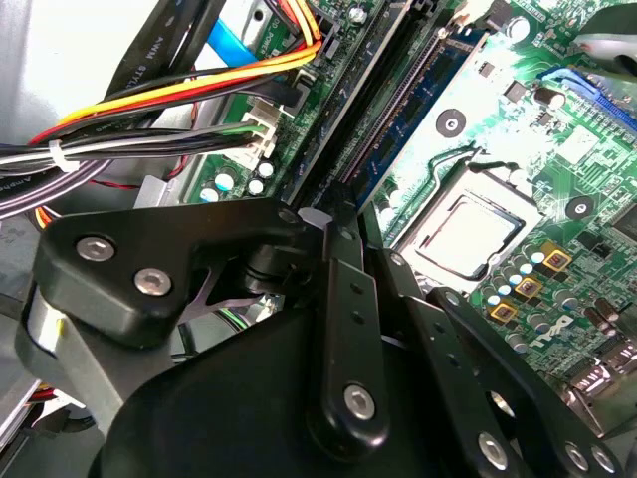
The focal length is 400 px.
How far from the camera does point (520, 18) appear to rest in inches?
5.43

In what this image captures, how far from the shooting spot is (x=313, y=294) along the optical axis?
101 millimetres

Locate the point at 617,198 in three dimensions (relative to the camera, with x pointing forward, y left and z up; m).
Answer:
(0.174, -0.134, 0.017)

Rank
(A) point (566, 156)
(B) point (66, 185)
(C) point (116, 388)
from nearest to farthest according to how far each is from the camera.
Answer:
(C) point (116, 388), (B) point (66, 185), (A) point (566, 156)

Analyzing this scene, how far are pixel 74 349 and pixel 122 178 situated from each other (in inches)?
5.34

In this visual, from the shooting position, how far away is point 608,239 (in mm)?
184

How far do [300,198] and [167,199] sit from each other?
0.066m

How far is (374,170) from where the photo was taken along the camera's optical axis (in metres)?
0.155

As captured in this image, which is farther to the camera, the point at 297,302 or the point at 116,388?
the point at 297,302

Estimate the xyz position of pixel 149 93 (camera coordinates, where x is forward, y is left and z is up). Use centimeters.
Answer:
(10.3, 4.4, 3.8)

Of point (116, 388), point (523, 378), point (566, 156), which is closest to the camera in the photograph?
point (116, 388)

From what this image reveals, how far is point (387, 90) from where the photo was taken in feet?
0.484

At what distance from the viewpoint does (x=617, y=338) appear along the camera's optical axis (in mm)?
213

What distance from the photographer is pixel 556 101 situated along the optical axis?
0.467 feet

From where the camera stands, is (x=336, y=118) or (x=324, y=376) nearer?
(x=324, y=376)

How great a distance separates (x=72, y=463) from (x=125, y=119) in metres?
0.192

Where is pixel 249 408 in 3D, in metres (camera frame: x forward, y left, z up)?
(0.062, 0.011, -0.027)

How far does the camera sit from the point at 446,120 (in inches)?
6.17

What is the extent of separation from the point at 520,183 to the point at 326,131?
8.8 cm

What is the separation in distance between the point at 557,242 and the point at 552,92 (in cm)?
7.5

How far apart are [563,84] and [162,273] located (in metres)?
0.147

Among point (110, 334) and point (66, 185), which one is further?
point (66, 185)

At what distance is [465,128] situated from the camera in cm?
15.8
